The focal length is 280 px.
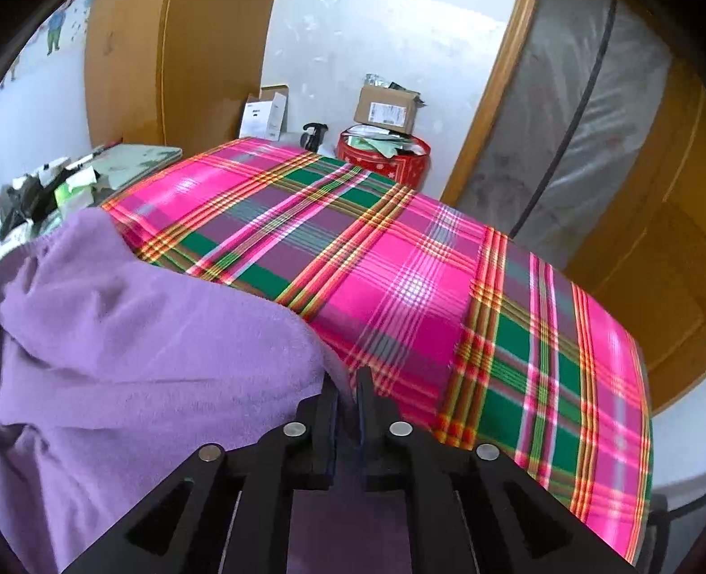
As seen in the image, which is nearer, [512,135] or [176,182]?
[176,182]

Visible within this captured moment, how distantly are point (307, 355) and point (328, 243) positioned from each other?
0.119 meters

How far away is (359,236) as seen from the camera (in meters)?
0.252

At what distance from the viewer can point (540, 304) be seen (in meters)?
0.241

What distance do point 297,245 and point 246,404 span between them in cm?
13.9

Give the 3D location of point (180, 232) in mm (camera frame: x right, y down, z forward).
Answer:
(-158, -52, 216)

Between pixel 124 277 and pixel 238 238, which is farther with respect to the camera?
pixel 238 238

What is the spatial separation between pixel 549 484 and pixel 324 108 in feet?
4.241

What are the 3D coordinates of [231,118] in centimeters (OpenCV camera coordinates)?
(-53.3, -75.2, 97.4)

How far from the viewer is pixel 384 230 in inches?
10.44

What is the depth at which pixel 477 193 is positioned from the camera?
1.259 meters

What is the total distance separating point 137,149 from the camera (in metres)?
0.604

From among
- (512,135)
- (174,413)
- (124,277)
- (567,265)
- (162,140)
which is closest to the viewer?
(174,413)

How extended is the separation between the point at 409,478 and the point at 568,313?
29.7 centimetres

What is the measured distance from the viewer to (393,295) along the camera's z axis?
208 mm

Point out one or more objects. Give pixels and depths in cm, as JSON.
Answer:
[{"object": "plaid cloth", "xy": [420, 282], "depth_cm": 22.4}, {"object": "red tin", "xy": [382, 162], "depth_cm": 80.6}]

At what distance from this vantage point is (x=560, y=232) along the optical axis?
45.96 inches

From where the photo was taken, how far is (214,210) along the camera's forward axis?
24.5 cm
